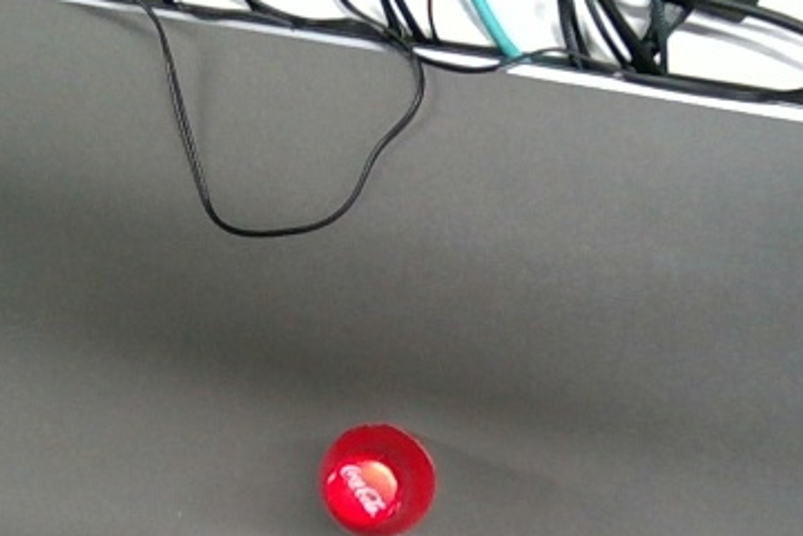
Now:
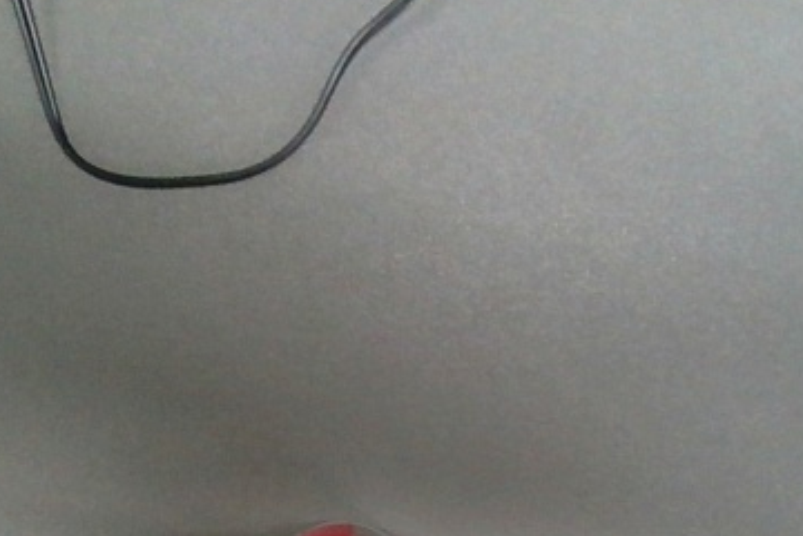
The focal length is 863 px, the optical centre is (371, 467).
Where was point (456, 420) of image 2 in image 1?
[451, 364]
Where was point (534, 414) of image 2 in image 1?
[498, 358]
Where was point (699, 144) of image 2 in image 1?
[588, 190]
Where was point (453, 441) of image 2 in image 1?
[450, 377]
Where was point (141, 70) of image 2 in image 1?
[255, 170]
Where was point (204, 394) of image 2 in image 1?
[298, 357]
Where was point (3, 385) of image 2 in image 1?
[178, 358]
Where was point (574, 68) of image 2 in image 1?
[509, 151]
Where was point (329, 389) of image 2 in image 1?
[373, 350]
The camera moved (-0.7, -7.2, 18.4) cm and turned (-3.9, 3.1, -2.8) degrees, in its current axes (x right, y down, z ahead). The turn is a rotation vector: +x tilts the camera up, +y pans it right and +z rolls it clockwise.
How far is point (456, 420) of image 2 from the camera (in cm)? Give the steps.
Match in image 1: (451, 364)
Lens distortion: small
Without the rotation = (451, 364) rotated by (3.9, -3.1, 2.8) degrees = (411, 307)
Shift in y = 307 - 420 = -113 px
Pixels from centre = 307 - 467 = -160 px
Depth = (focal length · move down - pixels from centre · move ahead) / shift = (863 · (-7.2) - (-160) · 18.4) / (-113) = (-6213.6 - (-2944)) / (-113) = -3269.6 / (-113) = 28.9 cm
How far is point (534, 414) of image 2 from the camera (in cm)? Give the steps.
Match in image 1: (498, 358)
Lens distortion: small
Without the rotation = (498, 358) rotated by (3.9, -3.1, 2.8) degrees = (458, 304)
Shift in y = 304 - 414 = -110 px
Pixels from centre = 304 - 467 = -163 px
Depth = (focal length · move down - pixels from centre · move ahead) / shift = (863 · (-7.2) - (-163) · 18.4) / (-110) = (-6213.6 - (-2999.2)) / (-110) = -3214.4 / (-110) = 29.2 cm
